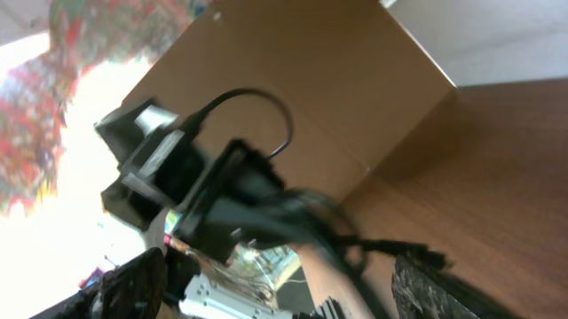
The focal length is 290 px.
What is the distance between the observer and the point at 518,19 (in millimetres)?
624

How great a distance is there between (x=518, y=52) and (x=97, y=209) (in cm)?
292.1

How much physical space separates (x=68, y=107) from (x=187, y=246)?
274.5 centimetres

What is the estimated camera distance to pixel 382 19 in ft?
3.044

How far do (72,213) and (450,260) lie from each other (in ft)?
9.450

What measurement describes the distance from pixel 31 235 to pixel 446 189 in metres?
3.165

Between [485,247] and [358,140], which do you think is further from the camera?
[358,140]

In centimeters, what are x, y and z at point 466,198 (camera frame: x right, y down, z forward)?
(39.9, 8.6, 61.7)

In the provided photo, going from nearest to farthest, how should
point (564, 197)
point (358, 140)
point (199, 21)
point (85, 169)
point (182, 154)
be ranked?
point (182, 154) < point (564, 197) < point (199, 21) < point (358, 140) < point (85, 169)

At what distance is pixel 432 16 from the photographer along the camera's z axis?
0.810 m

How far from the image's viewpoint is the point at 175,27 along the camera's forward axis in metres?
2.309

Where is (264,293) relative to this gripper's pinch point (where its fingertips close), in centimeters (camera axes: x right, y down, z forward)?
(-15.3, 120.9, 255.2)

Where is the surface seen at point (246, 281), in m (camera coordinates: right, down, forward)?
(-0.328, 1.141, 2.677)

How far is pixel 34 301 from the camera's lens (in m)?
2.543

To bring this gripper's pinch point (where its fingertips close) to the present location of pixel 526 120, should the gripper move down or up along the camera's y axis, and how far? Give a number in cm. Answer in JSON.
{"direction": "up", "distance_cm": 12.3}

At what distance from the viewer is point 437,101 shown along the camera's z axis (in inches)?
39.12

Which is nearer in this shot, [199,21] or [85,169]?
[199,21]

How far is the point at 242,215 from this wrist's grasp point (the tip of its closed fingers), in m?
0.118

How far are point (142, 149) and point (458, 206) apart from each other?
653 mm

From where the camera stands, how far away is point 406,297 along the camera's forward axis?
0.278 feet

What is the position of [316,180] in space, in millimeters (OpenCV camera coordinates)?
(121, 74, 1005)

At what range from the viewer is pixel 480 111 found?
0.789 metres

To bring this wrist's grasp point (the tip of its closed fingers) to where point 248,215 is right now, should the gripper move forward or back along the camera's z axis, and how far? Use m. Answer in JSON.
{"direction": "forward", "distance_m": 0.113}

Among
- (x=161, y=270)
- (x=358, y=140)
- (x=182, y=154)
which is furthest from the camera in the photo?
(x=358, y=140)

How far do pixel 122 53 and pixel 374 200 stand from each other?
2343mm

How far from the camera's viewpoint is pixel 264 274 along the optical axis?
8.917ft
